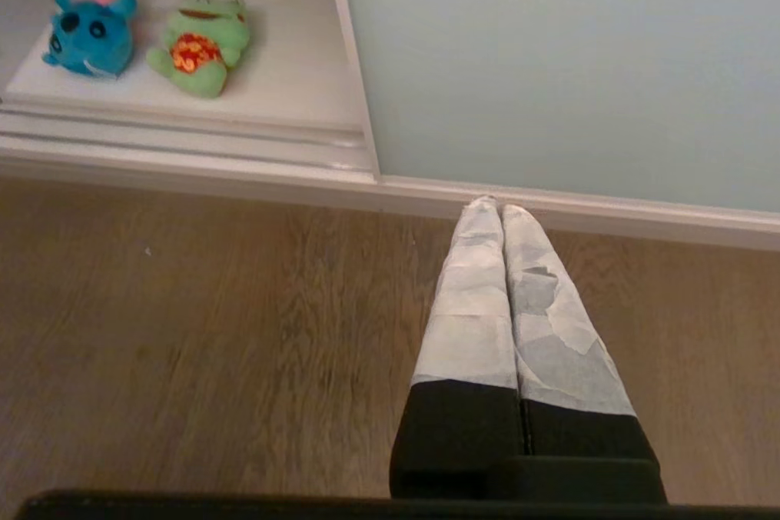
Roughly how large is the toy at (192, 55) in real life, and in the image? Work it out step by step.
True span ≈ 15.3 cm
Opposite edges: (176, 86), (224, 0)
Apparent span = √((224 − 176)² + (86 − 0)²) = 98 px
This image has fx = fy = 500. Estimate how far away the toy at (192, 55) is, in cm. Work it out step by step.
Depth = focal length × true span ÷ apparent span = 500 × 15.3 ÷ 98 = 78.1 cm
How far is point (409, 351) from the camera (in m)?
0.684
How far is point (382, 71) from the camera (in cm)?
52.8
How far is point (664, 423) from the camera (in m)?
0.659
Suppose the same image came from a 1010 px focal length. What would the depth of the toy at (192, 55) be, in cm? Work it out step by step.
Depth = focal length × true span ÷ apparent span = 1010 × 15.3 ÷ 98 = 157.7 cm
